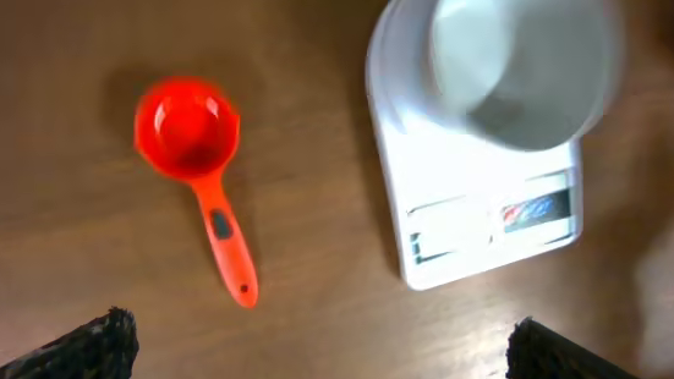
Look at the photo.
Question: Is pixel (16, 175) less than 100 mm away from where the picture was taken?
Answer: nope

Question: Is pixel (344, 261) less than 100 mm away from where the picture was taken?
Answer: nope

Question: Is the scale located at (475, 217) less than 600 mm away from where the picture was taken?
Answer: yep

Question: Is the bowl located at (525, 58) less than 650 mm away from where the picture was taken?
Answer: yep

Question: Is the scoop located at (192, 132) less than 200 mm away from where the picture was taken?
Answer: nope

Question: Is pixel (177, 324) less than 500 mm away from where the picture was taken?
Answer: yep

